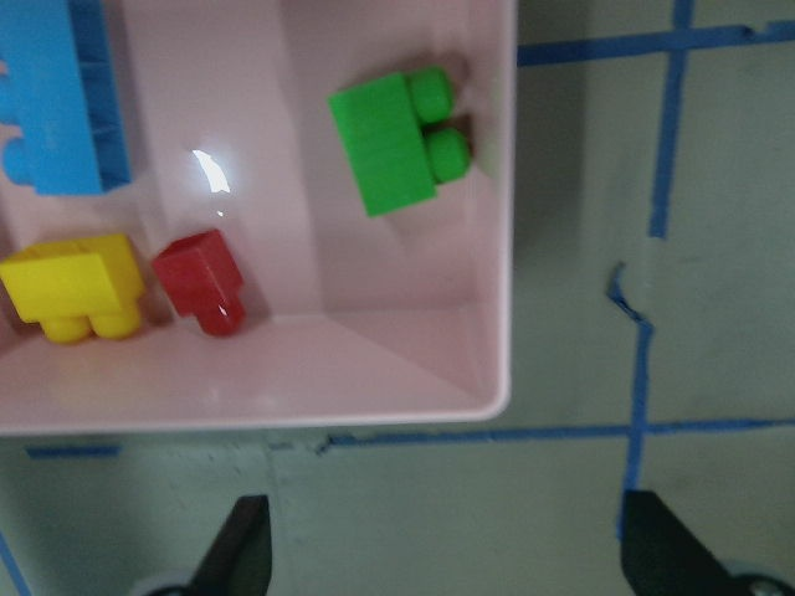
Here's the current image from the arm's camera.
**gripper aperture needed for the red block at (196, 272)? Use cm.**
around 4.0 cm

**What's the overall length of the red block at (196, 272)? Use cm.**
around 6.2 cm

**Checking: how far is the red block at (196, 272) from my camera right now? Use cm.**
around 31.9 cm

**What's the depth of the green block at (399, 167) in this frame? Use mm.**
around 283 mm

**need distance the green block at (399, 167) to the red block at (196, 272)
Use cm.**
around 12.9 cm

